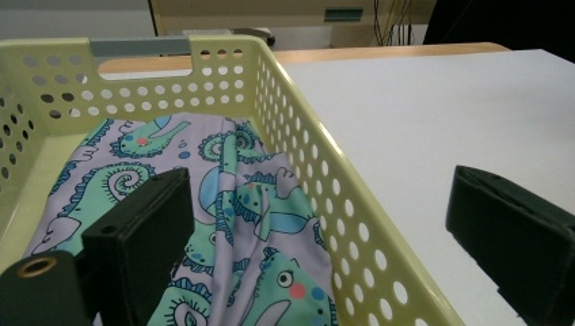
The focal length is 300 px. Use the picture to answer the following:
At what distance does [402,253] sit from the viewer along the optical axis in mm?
117

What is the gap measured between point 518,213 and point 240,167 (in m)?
0.195

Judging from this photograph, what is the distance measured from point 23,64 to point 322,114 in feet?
0.888

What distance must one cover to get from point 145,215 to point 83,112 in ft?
0.843

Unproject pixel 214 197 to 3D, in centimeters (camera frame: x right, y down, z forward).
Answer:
(-4.9, 2.3, 19.6)

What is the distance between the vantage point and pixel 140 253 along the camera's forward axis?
64mm

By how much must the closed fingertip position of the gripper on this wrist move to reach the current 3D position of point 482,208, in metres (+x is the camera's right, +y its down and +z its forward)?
(0.042, 0.005, -0.036)

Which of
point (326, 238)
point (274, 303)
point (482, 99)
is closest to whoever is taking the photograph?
point (274, 303)

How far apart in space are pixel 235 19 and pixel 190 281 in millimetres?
1416

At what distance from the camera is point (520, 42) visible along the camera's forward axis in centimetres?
115.9

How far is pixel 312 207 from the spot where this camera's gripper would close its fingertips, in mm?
79

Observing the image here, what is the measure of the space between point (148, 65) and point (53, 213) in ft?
1.063

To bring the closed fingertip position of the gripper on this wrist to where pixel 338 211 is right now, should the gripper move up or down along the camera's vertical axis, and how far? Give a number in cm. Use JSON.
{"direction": "down", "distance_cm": 1.9}

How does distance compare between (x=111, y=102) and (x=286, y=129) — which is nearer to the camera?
(x=286, y=129)

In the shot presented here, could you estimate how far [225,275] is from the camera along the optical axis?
15.4 centimetres

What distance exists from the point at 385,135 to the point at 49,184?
12.23 inches

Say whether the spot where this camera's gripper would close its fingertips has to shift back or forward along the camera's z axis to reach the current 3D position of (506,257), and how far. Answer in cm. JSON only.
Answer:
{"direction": "back", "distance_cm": 4.2}

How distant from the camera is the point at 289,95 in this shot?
0.693 feet

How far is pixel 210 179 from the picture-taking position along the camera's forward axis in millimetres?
207

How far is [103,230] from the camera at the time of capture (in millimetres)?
60

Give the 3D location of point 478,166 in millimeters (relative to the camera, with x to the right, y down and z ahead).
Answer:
(190, 3, 293)

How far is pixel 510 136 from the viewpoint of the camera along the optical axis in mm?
340

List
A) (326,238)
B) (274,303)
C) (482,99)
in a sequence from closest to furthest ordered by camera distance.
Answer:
(274,303), (326,238), (482,99)

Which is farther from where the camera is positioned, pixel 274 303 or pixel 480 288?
pixel 480 288

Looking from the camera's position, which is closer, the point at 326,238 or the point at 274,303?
the point at 274,303

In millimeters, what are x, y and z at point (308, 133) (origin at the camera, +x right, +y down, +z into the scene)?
(13, -19, 188)

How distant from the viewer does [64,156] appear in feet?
0.823
